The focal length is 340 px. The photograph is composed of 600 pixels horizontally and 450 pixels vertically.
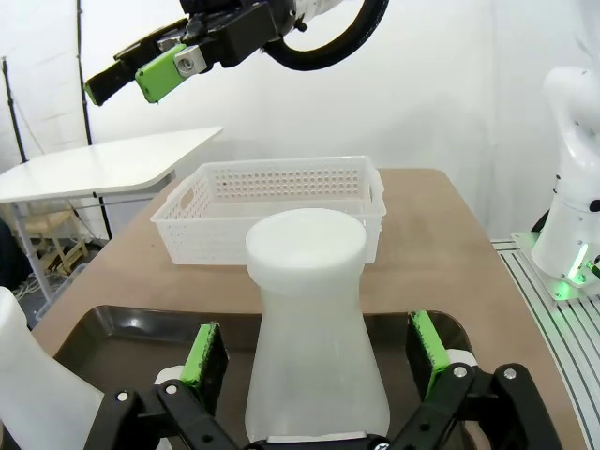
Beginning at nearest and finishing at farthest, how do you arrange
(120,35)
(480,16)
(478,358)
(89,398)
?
1. (89,398)
2. (478,358)
3. (480,16)
4. (120,35)

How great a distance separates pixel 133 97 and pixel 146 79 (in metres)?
1.561

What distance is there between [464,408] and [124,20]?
1875 millimetres

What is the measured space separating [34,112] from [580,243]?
2697 mm

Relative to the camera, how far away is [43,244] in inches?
86.62

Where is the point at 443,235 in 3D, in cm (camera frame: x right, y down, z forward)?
(20.2, 0.9, 44.8)

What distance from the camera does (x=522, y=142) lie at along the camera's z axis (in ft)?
4.158

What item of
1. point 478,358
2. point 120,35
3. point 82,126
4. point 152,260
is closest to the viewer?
point 478,358

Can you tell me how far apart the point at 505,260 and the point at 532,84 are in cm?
102.8

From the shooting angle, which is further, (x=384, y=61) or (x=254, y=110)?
(x=254, y=110)

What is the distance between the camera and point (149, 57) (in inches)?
9.30

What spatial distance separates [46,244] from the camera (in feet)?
7.240

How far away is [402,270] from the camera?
1.280 ft

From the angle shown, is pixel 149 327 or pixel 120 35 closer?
pixel 149 327

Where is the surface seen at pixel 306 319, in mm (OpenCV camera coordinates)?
(2, 32, 117)

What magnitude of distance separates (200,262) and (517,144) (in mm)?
1468

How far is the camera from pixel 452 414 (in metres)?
0.074

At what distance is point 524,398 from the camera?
0.073 meters

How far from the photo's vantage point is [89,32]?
1.350m

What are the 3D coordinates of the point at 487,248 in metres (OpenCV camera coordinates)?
(0.255, 0.026, 0.412)

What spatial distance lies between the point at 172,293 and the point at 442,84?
1.334 meters

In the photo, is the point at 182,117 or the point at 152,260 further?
the point at 182,117

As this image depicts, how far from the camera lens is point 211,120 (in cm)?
143.8
